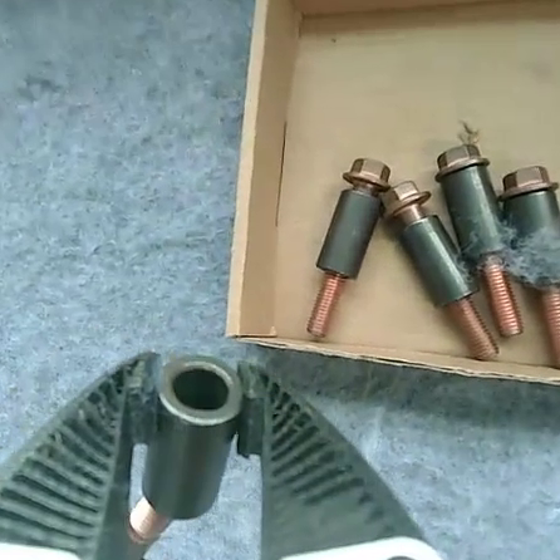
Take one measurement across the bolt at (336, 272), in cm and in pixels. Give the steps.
Actual size ≈ 7.5 cm
Edges: (316, 336), (372, 159)
Size in pixels = √((372 - 316)² + (336 - 159)²) = 186 px
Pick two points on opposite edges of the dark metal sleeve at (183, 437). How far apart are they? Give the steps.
Actual size ≈ 1.5 cm
Edges: (156, 432), (230, 446)
Size in pixels = √((230 - 156)² + (446 - 432)²) = 75 px
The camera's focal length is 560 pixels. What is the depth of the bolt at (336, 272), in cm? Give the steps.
Distance = focal length · actual size / size in pixels = 560 · 7.5 / 186 = 22.6 cm
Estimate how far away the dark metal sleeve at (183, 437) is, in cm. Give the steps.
Distance = focal length · actual size / size in pixels = 560 · 1.5 / 75 = 11.2 cm
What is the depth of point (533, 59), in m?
0.224
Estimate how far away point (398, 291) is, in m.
0.230
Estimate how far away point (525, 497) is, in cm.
20.6
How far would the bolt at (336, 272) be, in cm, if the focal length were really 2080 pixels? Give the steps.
Distance = focal length · actual size / size in pixels = 2080 · 7.5 / 186 = 83.9 cm
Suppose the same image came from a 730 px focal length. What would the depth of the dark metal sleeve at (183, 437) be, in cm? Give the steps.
Distance = focal length · actual size / size in pixels = 730 · 1.5 / 75 = 14.6 cm
